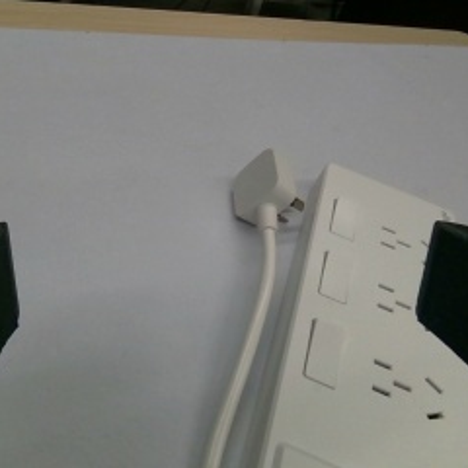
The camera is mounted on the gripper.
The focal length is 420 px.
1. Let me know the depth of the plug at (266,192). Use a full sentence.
The depth of the plug at (266,192) is 236mm.
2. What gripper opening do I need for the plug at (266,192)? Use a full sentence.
A gripper closing on the plug at (266,192) needs an opening of about 36mm.
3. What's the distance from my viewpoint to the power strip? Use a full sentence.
The distance between the lens and the power strip is 173mm.
